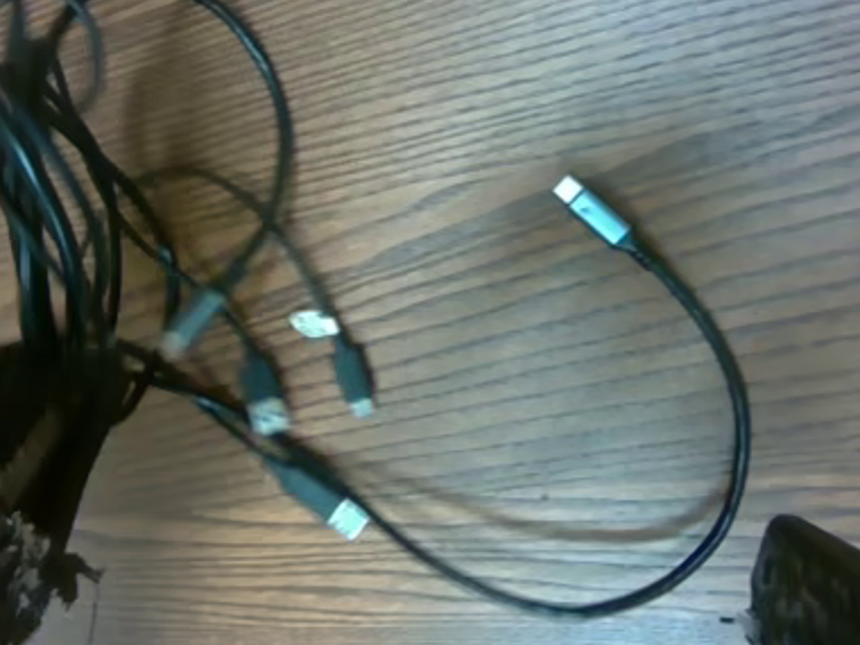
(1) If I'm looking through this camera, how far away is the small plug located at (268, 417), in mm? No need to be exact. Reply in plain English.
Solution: 311 millimetres, roughly.
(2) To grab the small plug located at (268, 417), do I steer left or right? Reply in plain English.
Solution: From what I can see, left.
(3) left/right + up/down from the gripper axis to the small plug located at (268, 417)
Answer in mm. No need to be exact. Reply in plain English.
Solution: The gripper should go 57 millimetres to the left and 110 millimetres down.
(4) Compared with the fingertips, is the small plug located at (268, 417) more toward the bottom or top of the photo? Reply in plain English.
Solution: The small plug located at (268, 417) is closer to the top edge than the fingertips.
